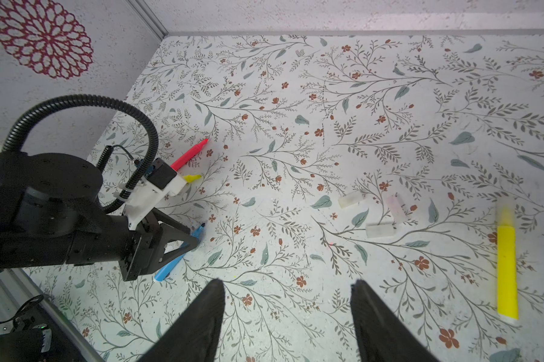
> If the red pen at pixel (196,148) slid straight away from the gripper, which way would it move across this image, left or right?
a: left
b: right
a: left
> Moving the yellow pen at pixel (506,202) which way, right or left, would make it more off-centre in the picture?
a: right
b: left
a: right
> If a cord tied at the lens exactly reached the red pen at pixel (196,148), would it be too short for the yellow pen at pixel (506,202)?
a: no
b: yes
a: no
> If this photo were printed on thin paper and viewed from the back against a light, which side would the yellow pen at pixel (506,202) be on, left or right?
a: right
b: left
b: left
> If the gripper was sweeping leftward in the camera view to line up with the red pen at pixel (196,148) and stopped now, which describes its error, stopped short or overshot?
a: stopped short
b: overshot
a: stopped short
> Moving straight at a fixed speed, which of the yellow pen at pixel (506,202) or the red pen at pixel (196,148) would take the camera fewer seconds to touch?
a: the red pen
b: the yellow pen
b: the yellow pen
